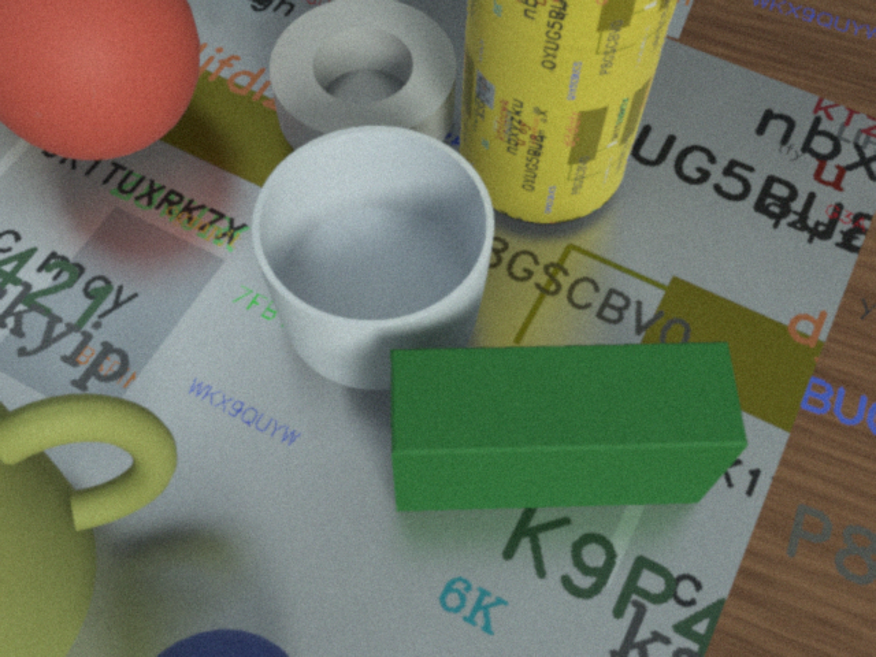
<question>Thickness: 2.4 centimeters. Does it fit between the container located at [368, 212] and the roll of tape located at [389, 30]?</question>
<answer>No</answer>
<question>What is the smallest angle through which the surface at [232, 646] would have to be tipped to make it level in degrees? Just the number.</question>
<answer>50</answer>
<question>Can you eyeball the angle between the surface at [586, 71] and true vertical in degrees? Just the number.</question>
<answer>0</answer>
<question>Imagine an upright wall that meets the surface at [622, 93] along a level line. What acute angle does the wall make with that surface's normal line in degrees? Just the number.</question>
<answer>90</answer>
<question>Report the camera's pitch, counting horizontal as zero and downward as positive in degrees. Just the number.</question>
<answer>62</answer>
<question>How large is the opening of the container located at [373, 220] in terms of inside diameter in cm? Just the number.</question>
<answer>5.9</answer>
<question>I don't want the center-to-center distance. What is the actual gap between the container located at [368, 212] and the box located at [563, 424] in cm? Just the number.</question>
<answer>0.8</answer>
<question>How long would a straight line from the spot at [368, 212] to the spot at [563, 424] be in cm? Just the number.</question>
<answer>10.5</answer>
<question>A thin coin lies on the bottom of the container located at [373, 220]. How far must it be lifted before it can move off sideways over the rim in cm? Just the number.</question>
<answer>3.5</answer>
